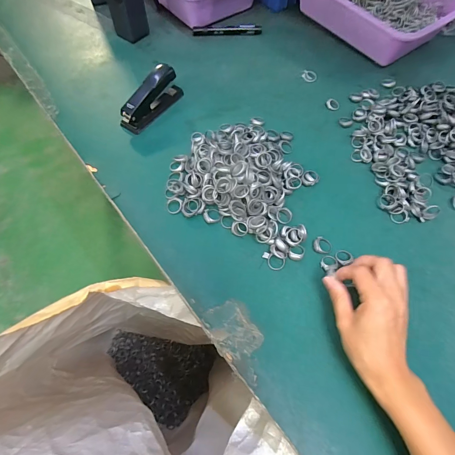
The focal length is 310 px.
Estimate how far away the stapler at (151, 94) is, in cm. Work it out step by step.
Edge pixels: (175, 71), (121, 126)
Actual size parallel to the image plane ≈ 12.8 cm
Size in pixels = sqrt((175 - 121)^2 + (126 - 71)^2) = 77 px
Depth = focal length * actual size / size in pixels = 310 * 12.8 / 77 = 51.5 cm
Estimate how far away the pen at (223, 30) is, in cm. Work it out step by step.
Edge pixels: (192, 31), (261, 29)
Actual size parallel to the image plane ≈ 14.7 cm
Size in pixels = sqrt((261 - 192)^2 + (31 - 29)^2) = 69 px
Depth = focal length * actual size / size in pixels = 310 * 14.7 / 69 = 66.0 cm
